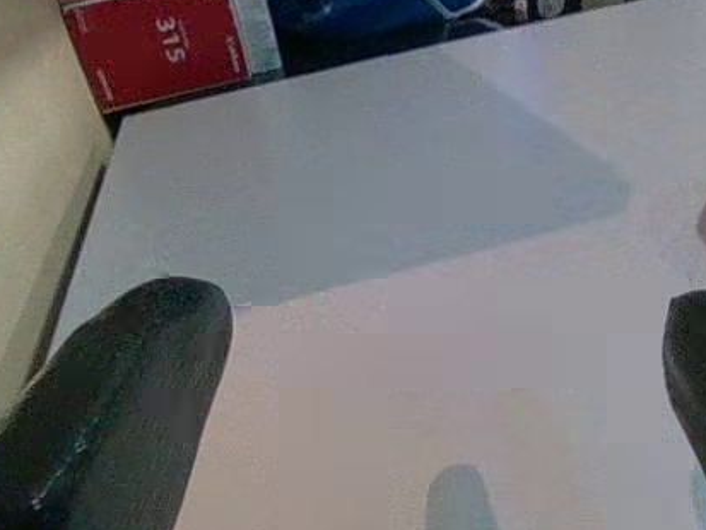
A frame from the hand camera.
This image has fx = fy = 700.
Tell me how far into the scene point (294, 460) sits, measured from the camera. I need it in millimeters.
About 236 millimeters
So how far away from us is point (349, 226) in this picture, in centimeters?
About 37.9 centimeters
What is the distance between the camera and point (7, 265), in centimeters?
About 40.8 centimeters
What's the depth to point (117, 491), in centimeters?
About 6.8 centimeters
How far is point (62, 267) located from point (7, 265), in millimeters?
About 81 millimeters
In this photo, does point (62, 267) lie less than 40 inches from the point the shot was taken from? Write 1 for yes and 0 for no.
1
